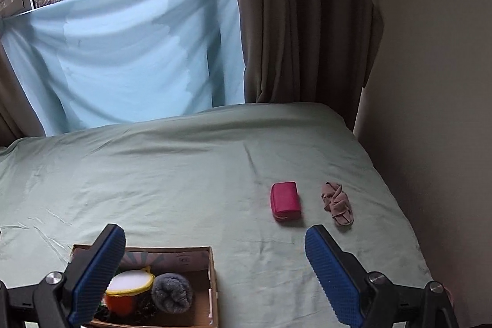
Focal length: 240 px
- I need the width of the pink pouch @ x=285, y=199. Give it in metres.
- Something like 0.069 metres.
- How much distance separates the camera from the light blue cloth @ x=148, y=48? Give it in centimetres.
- 93.2 centimetres or so.
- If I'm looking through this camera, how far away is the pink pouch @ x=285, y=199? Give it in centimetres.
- Looks like 54.6 centimetres.
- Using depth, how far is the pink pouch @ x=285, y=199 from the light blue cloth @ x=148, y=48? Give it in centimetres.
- That's roughly 82.1 centimetres.
